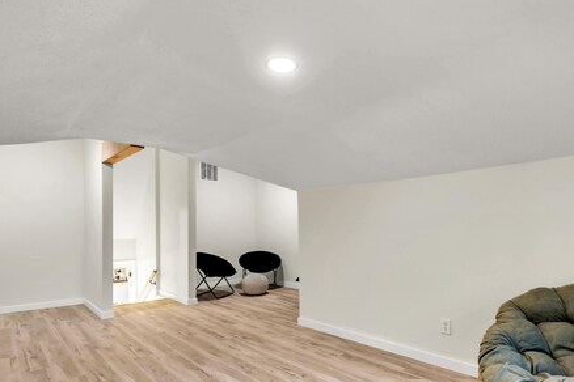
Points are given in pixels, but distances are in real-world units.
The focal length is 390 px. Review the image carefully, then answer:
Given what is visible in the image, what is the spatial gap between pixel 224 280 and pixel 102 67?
571cm

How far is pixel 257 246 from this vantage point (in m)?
7.55

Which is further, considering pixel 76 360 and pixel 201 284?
pixel 201 284

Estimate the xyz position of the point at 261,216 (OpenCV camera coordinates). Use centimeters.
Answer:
(-47, 51, 752)

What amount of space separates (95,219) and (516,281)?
189 inches

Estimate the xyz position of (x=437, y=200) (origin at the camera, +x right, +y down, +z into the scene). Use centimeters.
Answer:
(116, 8, 290)

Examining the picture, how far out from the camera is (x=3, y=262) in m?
5.28

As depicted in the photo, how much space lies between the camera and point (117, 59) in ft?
5.91

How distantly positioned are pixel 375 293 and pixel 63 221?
4.58 metres

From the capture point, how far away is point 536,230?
7.75ft

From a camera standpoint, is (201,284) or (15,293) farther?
(201,284)

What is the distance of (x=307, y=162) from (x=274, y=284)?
13.6 ft

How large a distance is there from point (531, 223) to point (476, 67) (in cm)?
127

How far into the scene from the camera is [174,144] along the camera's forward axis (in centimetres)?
319

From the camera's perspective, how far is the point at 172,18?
157 cm

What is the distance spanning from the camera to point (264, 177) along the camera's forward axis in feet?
12.9

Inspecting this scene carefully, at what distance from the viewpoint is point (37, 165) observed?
5.56m

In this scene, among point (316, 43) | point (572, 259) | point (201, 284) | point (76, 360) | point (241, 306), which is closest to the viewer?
point (316, 43)

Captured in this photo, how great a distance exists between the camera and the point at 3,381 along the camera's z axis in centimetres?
291

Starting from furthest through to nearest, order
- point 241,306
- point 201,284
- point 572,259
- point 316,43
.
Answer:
1. point 201,284
2. point 241,306
3. point 572,259
4. point 316,43

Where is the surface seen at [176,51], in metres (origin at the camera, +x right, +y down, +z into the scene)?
(-0.49, -0.62, 1.80)

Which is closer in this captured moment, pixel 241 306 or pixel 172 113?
pixel 172 113

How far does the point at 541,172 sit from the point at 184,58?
7.24 ft
